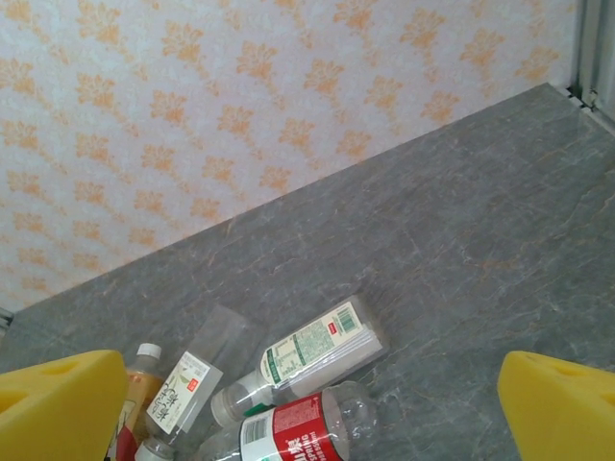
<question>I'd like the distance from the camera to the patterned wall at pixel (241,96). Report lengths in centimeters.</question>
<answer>Depth: 53.1 centimeters.</answer>
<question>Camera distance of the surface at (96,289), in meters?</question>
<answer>Somewhere near 0.729 meters.</answer>
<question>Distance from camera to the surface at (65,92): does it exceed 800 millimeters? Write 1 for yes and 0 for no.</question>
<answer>0</answer>
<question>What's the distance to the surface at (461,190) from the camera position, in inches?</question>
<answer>About 19.9 inches.</answer>
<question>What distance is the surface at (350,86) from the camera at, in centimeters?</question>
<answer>It's 53.7 centimeters away.</answer>
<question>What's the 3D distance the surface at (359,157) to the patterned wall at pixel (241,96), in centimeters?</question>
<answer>I'd say 21.4 centimeters.</answer>
